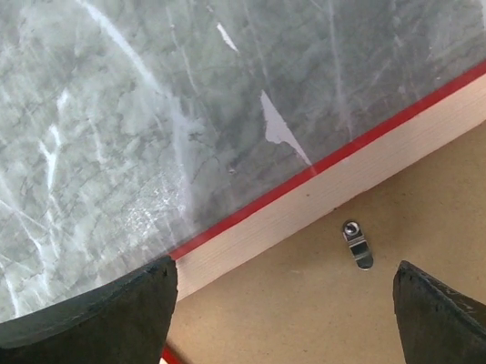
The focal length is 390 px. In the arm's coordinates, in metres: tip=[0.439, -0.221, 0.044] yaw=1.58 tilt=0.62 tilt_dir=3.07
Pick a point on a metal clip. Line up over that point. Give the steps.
Metal clip: pixel (351, 229)
Spot straight below the gripper: (284, 249)
Gap right in the image: about 0.029 m
Gap up in the image: about 0.010 m
Image right, in the arm's axes = (cos(yaw), sin(yaw)) = (cos(1.58), sin(1.58)) = (-0.009, 1.000)
Image up, in the arm's axes = (-sin(yaw), cos(yaw)) = (-1.000, -0.009)
Move = gap right * image right + gap up * image up = 0.029 * (-0.009, 1.000) + 0.010 * (-1.000, -0.009) = (-0.010, 0.029) m
Target = tip + move = (0.439, -0.221) + (-0.010, 0.029) = (0.429, -0.192) m
Length of the move = sqrt((-0.010)^2 + 0.029^2) = 0.031 m
Lined up to begin with (within 0.02 m)? 0.031 >= 0.02, so no
